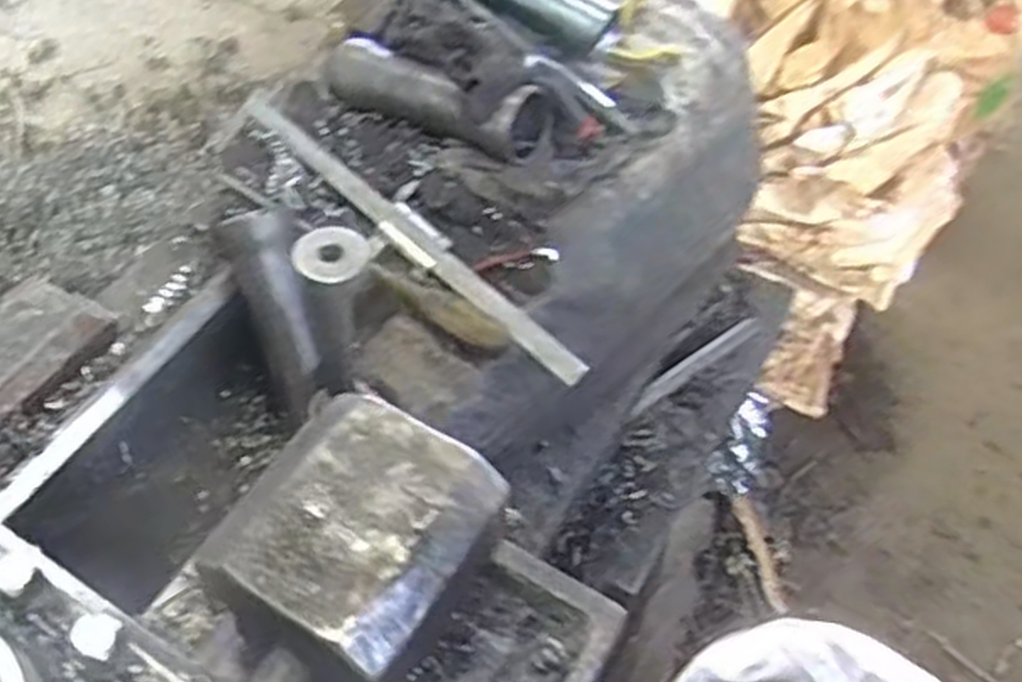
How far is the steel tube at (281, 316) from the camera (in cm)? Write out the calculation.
Edge pixels: (226, 218), (306, 419)
Real size ≈ 17.5 cm
Apparent size = √((306 − 226)² + (419 − 218)²) = 216 px
Focal length ≈ 990 px
Distance from the camera = focal length × real size / apparent size = 990 × 17.5 / 216 = 80.2 cm
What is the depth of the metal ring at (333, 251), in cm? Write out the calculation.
Edge pixels: (290, 254), (374, 254)
Real size ≈ 5.0 cm
Apparent size = 374 − 290 = 84 px
Distance from the camera = focal length × real size / apparent size = 990 × 5.0 / 84 = 58.9 cm
